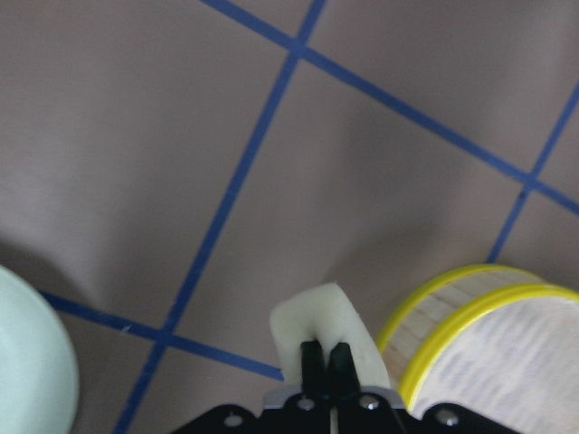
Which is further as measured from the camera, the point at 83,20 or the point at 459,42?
the point at 459,42

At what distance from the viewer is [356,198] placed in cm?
34.3

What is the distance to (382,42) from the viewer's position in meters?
0.33

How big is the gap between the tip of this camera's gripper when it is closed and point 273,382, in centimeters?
20.8

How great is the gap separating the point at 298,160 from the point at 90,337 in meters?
0.20

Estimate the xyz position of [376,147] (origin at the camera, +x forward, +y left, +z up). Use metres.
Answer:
(0.340, -0.068, 0.056)

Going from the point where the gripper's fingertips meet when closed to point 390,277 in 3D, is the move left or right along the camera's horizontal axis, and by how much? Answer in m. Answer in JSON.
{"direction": "right", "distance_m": 0.072}

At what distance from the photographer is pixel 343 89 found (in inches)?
12.84

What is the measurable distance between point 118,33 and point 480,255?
34.4 cm

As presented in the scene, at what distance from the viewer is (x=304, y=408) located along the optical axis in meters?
0.11

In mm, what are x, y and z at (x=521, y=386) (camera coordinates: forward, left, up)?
(381, -208, -156)

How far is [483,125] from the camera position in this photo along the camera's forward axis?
36.0cm

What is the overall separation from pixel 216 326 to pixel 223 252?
0.197ft

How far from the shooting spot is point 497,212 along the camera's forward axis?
37.7 cm

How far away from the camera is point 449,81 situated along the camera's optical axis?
0.35 metres

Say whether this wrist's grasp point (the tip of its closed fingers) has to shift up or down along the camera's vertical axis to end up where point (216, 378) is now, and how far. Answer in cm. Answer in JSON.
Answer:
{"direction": "down", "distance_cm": 7.2}

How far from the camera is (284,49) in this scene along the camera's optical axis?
1.020 feet

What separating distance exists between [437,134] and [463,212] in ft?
0.24

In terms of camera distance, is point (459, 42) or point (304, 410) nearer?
point (304, 410)

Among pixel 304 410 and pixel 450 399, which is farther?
pixel 450 399

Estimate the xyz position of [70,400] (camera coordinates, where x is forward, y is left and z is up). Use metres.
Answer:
(0.287, 0.154, -0.127)

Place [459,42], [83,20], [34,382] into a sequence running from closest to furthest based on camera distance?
[83,20] → [34,382] → [459,42]

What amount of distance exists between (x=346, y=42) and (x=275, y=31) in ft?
0.18

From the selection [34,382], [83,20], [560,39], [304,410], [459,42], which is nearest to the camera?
[304,410]

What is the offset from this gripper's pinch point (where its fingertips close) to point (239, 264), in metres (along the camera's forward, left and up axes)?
(0.167, 0.054, 0.021)

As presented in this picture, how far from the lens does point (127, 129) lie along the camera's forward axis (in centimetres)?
29.3

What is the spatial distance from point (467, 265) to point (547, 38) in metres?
0.21
